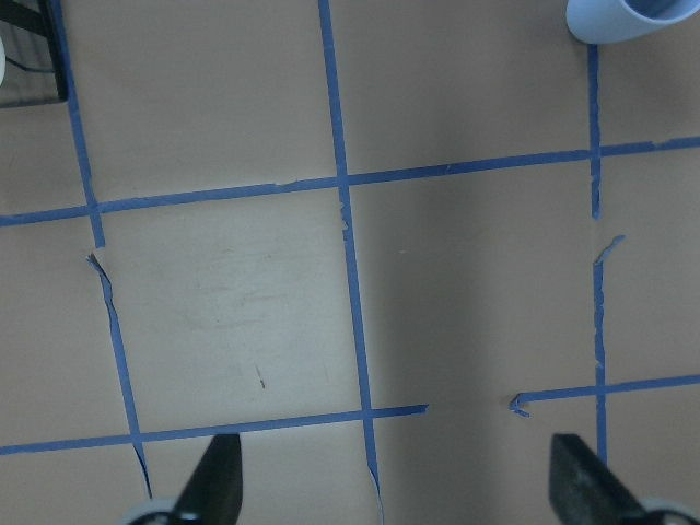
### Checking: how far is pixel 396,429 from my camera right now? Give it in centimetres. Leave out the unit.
52.7

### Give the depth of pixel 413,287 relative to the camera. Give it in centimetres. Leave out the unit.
50.2

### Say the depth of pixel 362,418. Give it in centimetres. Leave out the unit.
52.5

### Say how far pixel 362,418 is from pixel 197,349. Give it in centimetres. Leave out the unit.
18.3

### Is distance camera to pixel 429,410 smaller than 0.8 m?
yes

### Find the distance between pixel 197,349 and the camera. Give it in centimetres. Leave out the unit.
51.2

